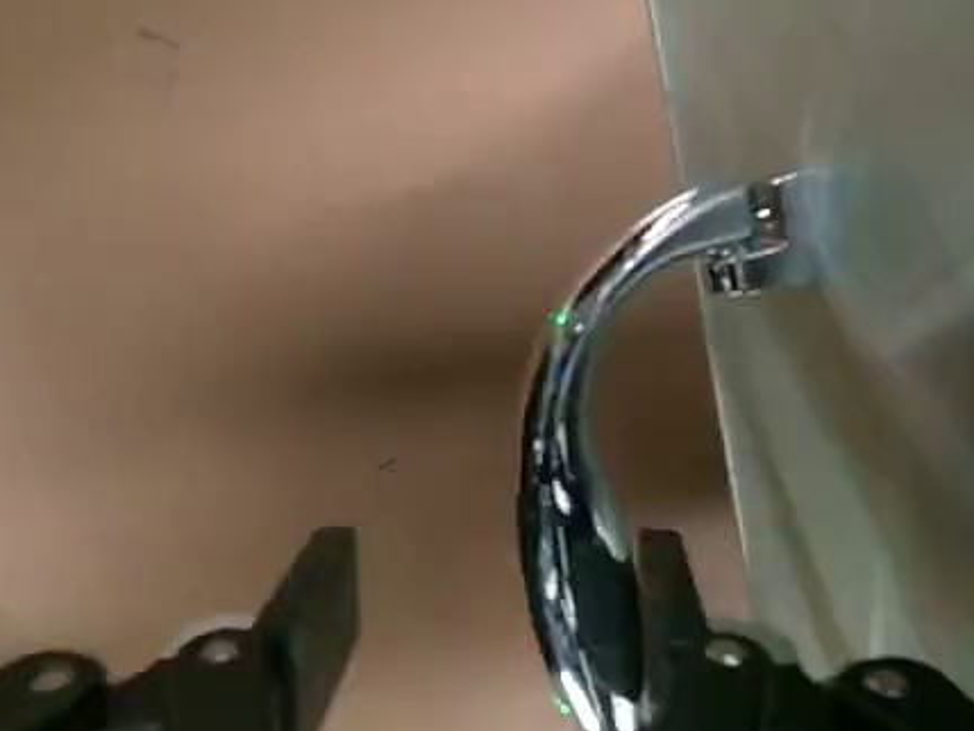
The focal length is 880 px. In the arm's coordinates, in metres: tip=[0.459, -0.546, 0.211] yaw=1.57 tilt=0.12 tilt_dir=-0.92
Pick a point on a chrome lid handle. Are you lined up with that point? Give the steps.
Chrome lid handle: pixel (577, 452)
Going straight down, the gripper lands at: (505, 553)
Offset right in the picture ≈ 0.013 m
Offset up in the picture ≈ 0.019 m
Picture right, in the arm's axes = (cos(yaw), sin(yaw)) = (cos(1.57), sin(1.57)) = (0.001, 1.000)
Picture up, in the arm's axes = (-sin(yaw), cos(yaw)) = (-1.000, 0.001)
Move = offset right × picture right + offset up × picture up = 0.013 × (0.001, 1.000) + 0.019 × (-1.000, 0.001) = (-0.019, 0.013) m
Target = tip + move = (0.459, -0.546) + (-0.019, 0.013) = (0.440, -0.533) m
Distance to move = √((-0.019)² + 0.013²) = 0.023 m
Lined up (within 0.02 m)? 0.023 ≥ 0.02, so no
